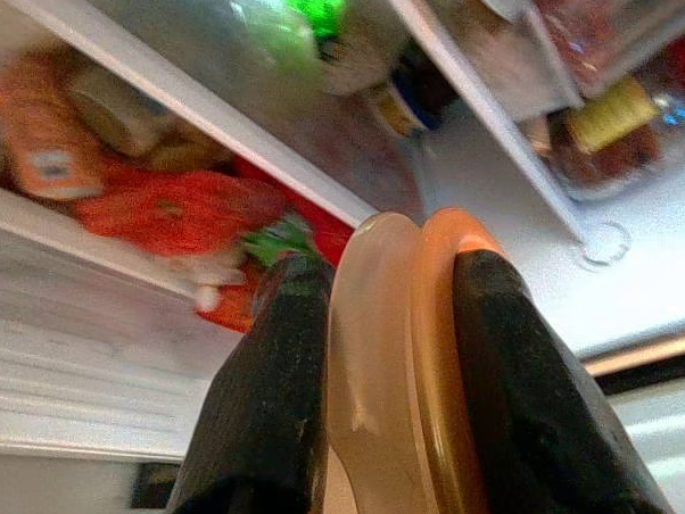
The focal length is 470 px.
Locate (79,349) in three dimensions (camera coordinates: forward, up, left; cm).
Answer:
(58.2, -11.5, 32.7)

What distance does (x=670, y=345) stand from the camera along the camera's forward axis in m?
0.390

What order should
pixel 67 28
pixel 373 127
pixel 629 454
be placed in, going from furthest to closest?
pixel 373 127, pixel 67 28, pixel 629 454

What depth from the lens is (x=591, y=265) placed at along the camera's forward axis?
436 mm

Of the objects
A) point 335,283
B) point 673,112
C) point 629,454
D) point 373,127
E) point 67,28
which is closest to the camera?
point 629,454

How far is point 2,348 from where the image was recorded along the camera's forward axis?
0.528 meters

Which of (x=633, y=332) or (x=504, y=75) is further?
(x=633, y=332)

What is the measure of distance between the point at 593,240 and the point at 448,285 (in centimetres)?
41.7

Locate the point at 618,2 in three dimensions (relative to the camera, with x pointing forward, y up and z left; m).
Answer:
(0.267, 0.150, -0.163)

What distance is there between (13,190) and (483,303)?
391 mm

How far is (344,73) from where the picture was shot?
0.445 m

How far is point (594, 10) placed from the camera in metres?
0.268

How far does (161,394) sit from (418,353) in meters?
0.682

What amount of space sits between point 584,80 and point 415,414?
32.0cm

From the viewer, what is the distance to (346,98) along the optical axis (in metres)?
0.489

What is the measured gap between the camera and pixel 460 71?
0.279 metres

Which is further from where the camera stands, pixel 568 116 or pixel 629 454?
pixel 568 116

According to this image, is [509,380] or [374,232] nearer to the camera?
[509,380]

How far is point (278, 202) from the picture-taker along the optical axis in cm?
45.0

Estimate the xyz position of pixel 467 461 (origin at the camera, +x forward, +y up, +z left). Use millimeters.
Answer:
(64, -28, -17)

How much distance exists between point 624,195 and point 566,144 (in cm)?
9.1

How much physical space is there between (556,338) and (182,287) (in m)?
0.420

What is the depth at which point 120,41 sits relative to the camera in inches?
10.04
